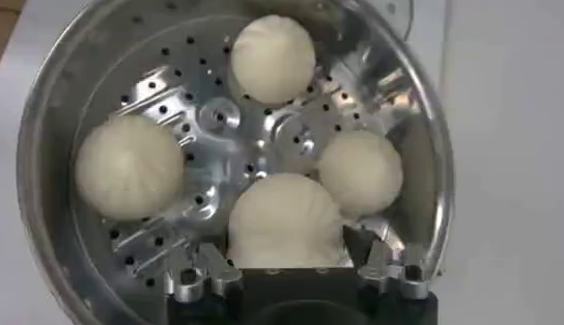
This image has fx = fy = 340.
| closer one (the spot at 485,162, the spot at 196,181) | The spot at 196,181. |
| measured distance the spot at 175,58 to the spot at 31,201 | 6.4 inches. |
| the spot at 293,97–the spot at 485,162 distance | 12.4 inches. |
| less depth (the spot at 31,201 vs the spot at 293,97) | The spot at 31,201. |
